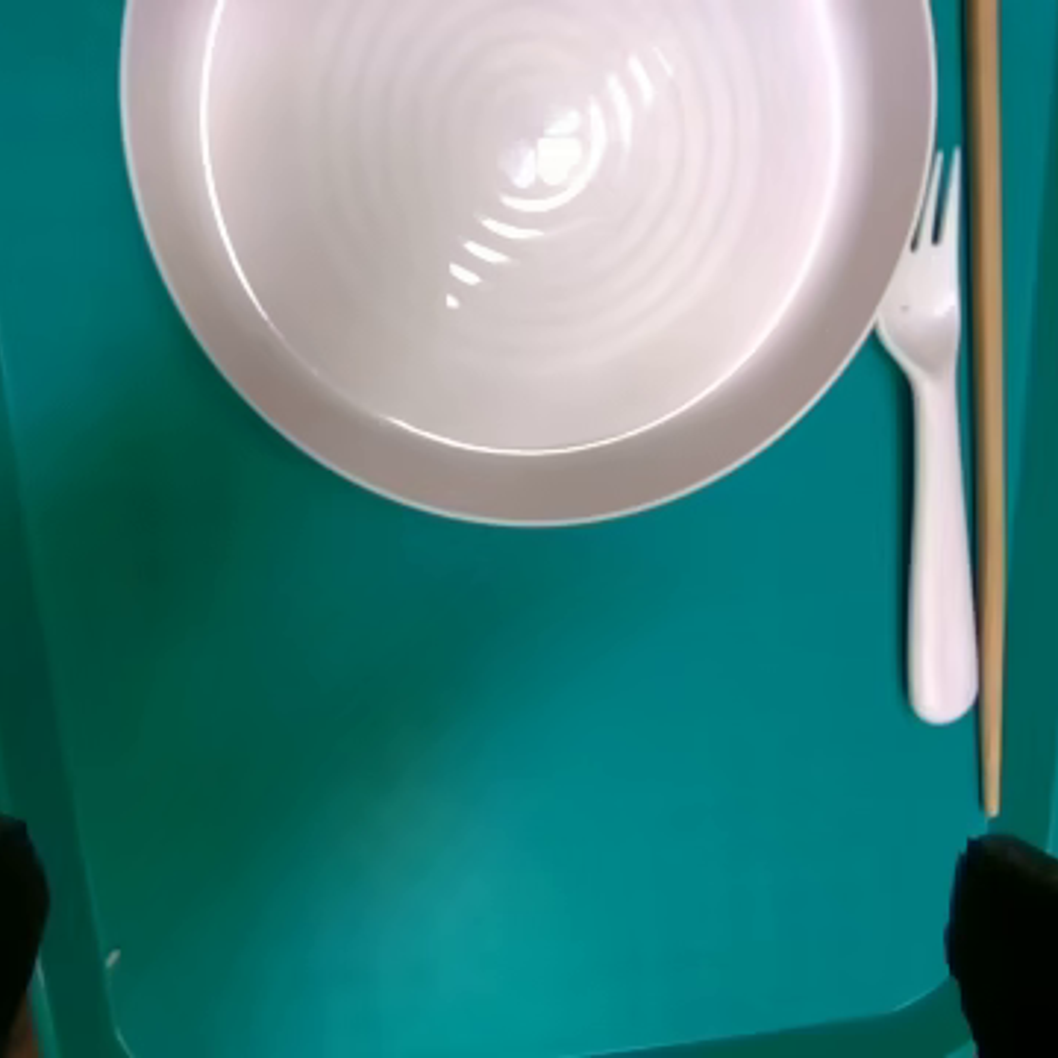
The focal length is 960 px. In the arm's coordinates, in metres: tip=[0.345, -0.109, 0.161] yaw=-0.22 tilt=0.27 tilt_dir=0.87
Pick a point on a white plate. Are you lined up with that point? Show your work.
White plate: at (533, 218)
Where the gripper would land: (418, 523)
Gap right in the picture: about 0.029 m
Gap up in the picture: about 0.078 m
Picture right, in the arm's axes = (cos(yaw), sin(yaw)) = (cos(-0.22), sin(-0.22)) = (0.976, -0.218)
Picture up, in the arm's axes = (-sin(yaw), cos(yaw)) = (0.218, 0.976)
Move = gap right * picture right + gap up * picture up = 0.029 * (0.976, -0.218) + 0.078 * (0.218, 0.976) = (0.045, 0.070) m
Target = tip + move = (0.345, -0.109) + (0.045, 0.070) = (0.390, -0.039) m
Distance to move = sqrt(0.045^2 + 0.070^2) = 0.083 m
Lined up (within 0.02 m)? 0.083 >= 0.02, so no
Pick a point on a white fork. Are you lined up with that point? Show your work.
White fork: at (918, 318)
Where the gripper would land: (418, 523)
Gap right in the picture: about 0.132 m
Gap up in the picture: about 0.055 m
Picture right, in the arm's axes = (cos(yaw), sin(yaw)) = (cos(-0.22), sin(-0.22)) = (0.976, -0.218)
Picture up, in the arm's axes = (-sin(yaw), cos(yaw)) = (0.218, 0.976)
Move = gap right * picture right + gap up * picture up = 0.132 * (0.976, -0.218) + 0.055 * (0.218, 0.976) = (0.141, 0.025) m
Target = tip + move = (0.345, -0.109) + (0.141, 0.025) = (0.486, -0.084) m
Distance to move = sqrt(0.141^2 + 0.025^2) = 0.143 m
Lined up (within 0.02 m)? 0.143 >= 0.02, so no
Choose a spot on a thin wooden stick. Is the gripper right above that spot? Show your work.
Thin wooden stick: at (988, 768)
Where the gripper would land: (418, 523)
Gap right in the picture: about 0.174 m
Gap up in the picture: about -0.079 m
Picture right, in the arm's axes = (cos(yaw), sin(yaw)) = (cos(-0.22), sin(-0.22)) = (0.976, -0.218)
Picture up, in the arm's axes = (-sin(yaw), cos(yaw)) = (0.218, 0.976)
Move = gap right * picture right + gap up * picture up = 0.174 * (0.976, -0.218) + (-0.079) * (0.218, 0.976) = (0.153, -0.115) m
Target = tip + move = (0.345, -0.109) + (0.153, -0.115) = (0.498, -0.224) m
Distance to move = sqrt(0.153^2 + (-0.115)^2) = 0.191 m
Lined up (within 0.02 m)? 0.191 >= 0.02, so no
